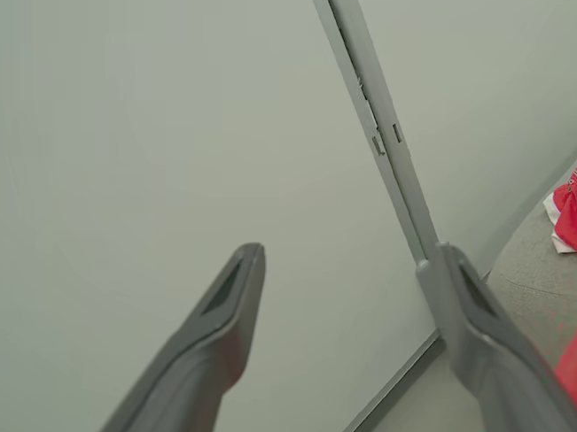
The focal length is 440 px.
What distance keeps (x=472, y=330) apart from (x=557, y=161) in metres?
1.193

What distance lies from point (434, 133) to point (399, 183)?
12.9 cm

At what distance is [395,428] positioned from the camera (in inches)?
30.71

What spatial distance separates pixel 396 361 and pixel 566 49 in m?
0.902

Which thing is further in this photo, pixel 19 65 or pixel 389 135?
pixel 389 135

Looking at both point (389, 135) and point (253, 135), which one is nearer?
point (253, 135)

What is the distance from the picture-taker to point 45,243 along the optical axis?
1.664ft

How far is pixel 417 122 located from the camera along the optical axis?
2.604 ft

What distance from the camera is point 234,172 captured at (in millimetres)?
620

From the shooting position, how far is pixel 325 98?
692 mm

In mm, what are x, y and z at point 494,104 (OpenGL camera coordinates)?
(448, 246, -903)

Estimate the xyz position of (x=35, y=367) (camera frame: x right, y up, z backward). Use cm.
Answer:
(-28.6, -17.3, -50.8)

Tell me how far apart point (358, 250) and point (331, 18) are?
0.382m

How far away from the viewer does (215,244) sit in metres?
0.611

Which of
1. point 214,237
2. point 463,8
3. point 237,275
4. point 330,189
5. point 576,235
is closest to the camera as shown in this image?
point 237,275

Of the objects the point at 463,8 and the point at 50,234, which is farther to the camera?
the point at 463,8

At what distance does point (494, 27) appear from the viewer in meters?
0.883

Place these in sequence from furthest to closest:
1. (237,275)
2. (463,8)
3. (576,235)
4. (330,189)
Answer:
1. (463,8)
2. (330,189)
3. (576,235)
4. (237,275)

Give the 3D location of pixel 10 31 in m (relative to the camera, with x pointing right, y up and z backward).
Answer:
(-0.286, 0.191, -0.474)

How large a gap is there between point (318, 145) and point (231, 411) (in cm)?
42.6

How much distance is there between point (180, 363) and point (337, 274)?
660mm

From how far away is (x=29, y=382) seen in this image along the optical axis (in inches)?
19.89

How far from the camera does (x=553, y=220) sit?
549 millimetres
